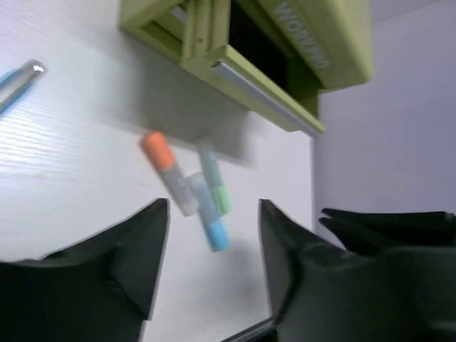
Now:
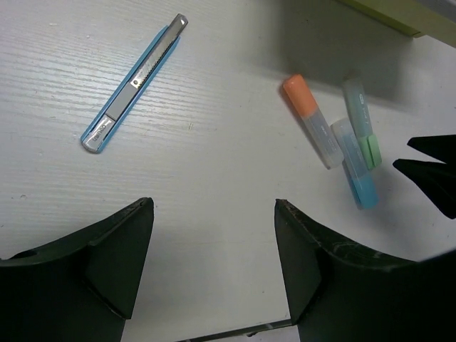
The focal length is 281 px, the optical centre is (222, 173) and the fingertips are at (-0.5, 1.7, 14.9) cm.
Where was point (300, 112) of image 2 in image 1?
[159, 165]
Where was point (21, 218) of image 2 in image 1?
out of view
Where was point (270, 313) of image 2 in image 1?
out of view
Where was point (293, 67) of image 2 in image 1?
[152, 123]
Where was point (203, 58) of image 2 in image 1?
[60, 107]
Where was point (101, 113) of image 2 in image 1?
out of view
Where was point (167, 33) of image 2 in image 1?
[16, 76]
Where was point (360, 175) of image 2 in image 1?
[213, 221]
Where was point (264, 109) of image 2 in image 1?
[124, 160]
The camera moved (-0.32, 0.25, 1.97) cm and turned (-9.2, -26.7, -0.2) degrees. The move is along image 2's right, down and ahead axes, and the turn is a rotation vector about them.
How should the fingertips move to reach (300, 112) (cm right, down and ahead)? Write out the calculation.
Match in image 1: (159, 165)
Lens distortion: small
Corrected for the turn = (159, 165) rotated by (9.2, 26.7, 0.2) degrees = (293, 118)
Parallax in x = 293 − 300 = -7 px, too small to triangulate
Estimated depth ≈ 30.0 cm
Right of the camera = (x − centre x) × depth ÷ focal length = (300 − 222) × 30.0 ÷ 281 = 8.3 cm
Down from the camera = (y − centre y) × depth ÷ focal length = (112 − 173) × 30.0 ÷ 281 = -6.5 cm
Offset = (right, down, depth) − fingertips = (8.3, -6.5, 30.0) − (-0.5, 1.7, 14.9) = (8.8, -8.2, 15.1) cm
Would the fingertips close on that exact spot? no
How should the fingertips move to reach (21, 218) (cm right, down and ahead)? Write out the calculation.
Match in image 1: out of view, so can't triangulate
Estimated depth ≈ 20.4 cm
Right of the camera ≈ -14.8 cm
Down from the camera ≈ 3.3 cm
Offset = (right, down, depth) − fingertips = (-14.8, 3.3, 20.4) − (-0.5, 1.7, 14.9) = (-14.3, 1.6, 5.5) cm
Would the fingertips close on that exact spot? no
